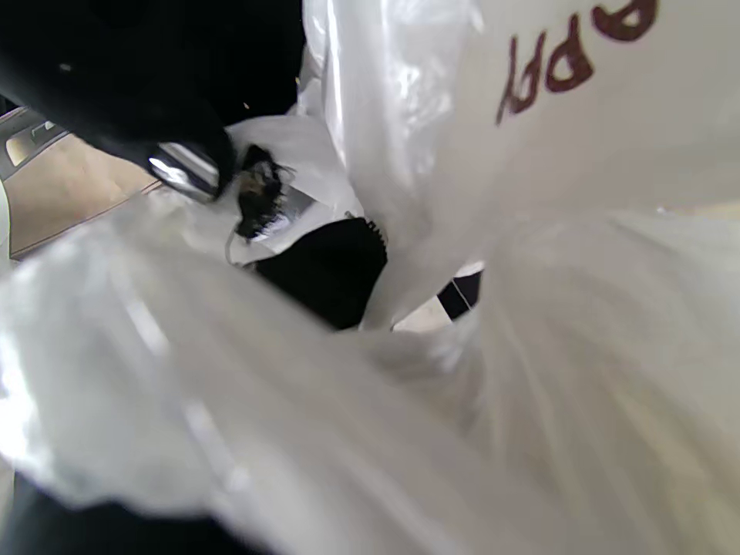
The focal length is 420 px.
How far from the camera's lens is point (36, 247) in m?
0.830

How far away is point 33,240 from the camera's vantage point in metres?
0.843

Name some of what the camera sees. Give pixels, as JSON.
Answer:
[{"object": "bag", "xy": [557, 309]}]

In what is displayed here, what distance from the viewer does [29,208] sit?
886 millimetres

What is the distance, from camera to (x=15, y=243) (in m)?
0.847

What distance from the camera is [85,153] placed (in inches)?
35.30
